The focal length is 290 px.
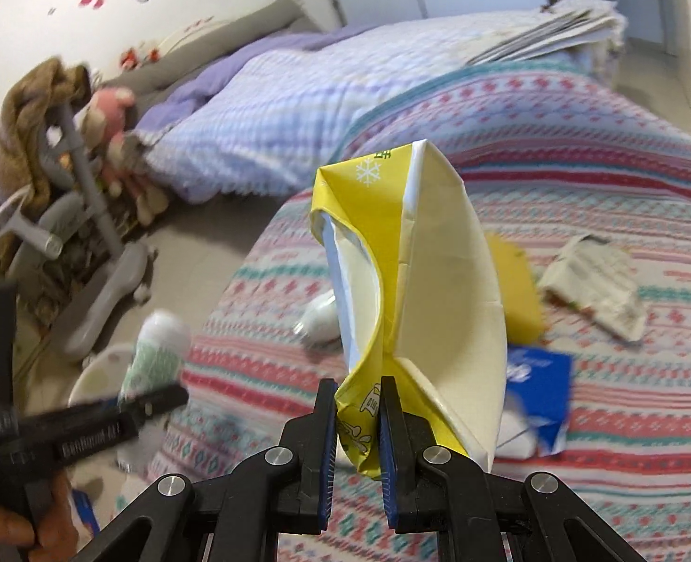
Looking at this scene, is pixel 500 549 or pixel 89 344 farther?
pixel 89 344

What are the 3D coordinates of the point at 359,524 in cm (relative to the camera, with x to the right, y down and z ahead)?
(0.8, 15.1, 16.7)

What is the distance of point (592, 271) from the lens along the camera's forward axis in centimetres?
21.3

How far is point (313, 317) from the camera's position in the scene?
0.864ft

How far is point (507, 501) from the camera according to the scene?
5.8 cm

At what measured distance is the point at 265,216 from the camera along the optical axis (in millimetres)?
1186

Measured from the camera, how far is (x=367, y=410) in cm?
10.0

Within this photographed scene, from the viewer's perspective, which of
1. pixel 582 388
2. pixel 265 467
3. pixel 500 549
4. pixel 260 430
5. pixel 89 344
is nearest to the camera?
pixel 500 549

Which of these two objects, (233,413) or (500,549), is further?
(233,413)

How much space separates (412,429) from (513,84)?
0.349 m

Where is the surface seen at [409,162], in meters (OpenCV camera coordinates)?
(0.026, -0.048, 0.128)

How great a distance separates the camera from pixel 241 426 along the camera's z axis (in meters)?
0.245

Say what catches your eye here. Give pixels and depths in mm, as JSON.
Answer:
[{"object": "flattened printed wrapper", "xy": [596, 282], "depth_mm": 209}, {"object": "yellow wrapper", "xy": [417, 296], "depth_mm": 123}]

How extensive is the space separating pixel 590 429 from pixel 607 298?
10.4 cm

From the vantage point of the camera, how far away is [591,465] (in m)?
0.139

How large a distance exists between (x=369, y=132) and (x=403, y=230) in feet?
1.169

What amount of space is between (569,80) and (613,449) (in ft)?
1.119

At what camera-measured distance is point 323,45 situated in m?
1.279
